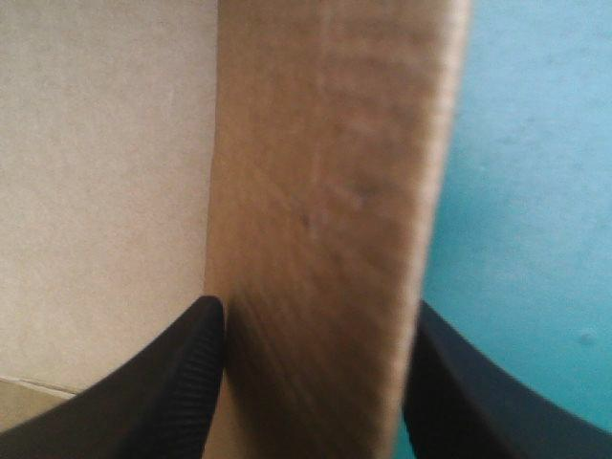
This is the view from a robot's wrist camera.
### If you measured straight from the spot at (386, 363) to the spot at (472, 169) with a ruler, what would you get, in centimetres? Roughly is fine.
Approximately 10 cm.

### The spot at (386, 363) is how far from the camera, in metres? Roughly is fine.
0.08 m from the camera.

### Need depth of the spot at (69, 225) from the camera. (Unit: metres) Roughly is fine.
0.18 m from the camera.

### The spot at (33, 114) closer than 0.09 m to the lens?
No.

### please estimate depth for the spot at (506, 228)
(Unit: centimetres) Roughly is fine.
Depth: 16 cm.

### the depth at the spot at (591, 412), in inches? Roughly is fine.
About 7 in from the camera.

